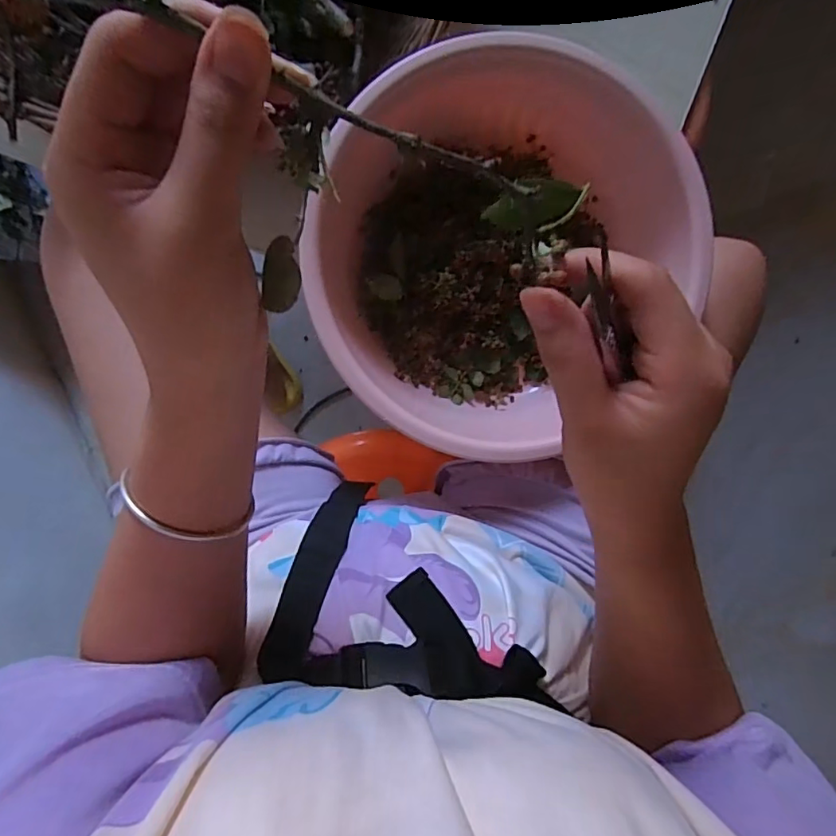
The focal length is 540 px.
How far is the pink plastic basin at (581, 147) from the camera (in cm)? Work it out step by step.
Edge pixels: (505, 32), (505, 462)
Physical span ≈ 38.0 cm
Span in pixels = 462 - 32 = 430 px
Depth = focal length · physical span / span in pixels = 540 · 38.0 / 430 = 47.7 cm
